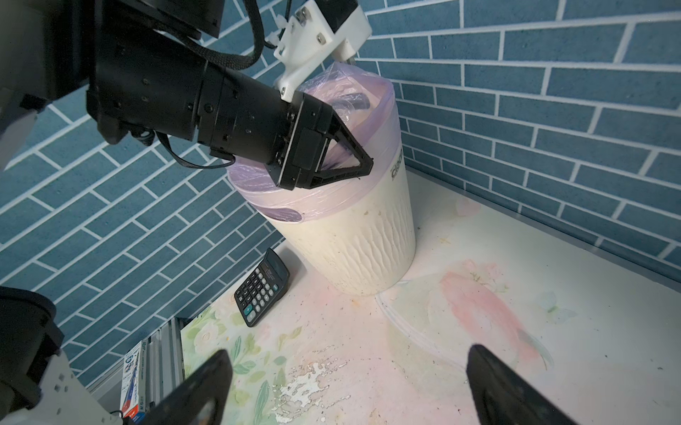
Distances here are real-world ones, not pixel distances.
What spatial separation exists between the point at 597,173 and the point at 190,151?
27.85 inches

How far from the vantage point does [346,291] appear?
48.8cm

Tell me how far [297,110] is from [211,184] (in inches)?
18.58

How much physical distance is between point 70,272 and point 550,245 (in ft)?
2.98

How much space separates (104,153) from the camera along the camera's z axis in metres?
0.43

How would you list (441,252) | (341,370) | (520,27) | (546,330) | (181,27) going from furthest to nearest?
(441,252) > (341,370) > (546,330) > (520,27) > (181,27)

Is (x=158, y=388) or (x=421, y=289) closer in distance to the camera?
(x=421, y=289)

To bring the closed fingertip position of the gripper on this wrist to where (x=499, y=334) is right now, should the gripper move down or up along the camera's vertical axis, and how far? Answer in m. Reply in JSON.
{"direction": "down", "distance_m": 0.111}

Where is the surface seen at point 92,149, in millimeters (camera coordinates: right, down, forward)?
(-442, -119, 417)

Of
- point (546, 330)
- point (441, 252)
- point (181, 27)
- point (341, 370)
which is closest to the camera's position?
point (181, 27)

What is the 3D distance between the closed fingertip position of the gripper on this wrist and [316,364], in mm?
401

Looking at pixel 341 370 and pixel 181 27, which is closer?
pixel 181 27

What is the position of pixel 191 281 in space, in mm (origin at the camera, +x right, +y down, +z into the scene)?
(-407, 144, 628)

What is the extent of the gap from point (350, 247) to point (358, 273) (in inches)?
2.89

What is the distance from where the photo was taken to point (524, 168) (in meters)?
0.42

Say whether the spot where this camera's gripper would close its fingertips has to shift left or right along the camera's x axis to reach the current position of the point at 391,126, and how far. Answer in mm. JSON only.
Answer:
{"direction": "right", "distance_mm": 56}

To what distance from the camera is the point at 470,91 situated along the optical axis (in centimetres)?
41.3

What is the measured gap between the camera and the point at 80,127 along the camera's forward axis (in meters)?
0.40

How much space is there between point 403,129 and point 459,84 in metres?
0.21

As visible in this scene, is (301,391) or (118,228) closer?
(301,391)

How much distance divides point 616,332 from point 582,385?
3.48 inches

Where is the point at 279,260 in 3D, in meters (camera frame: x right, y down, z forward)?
(-0.160, 0.086, 0.574)

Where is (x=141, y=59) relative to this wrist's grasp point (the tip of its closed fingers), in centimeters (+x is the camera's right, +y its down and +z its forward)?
(-11.1, -13.4, 3.7)

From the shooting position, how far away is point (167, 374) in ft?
1.78

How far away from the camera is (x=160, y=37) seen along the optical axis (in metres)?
0.13

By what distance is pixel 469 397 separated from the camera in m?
0.34

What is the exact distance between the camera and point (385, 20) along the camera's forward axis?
0.46 metres
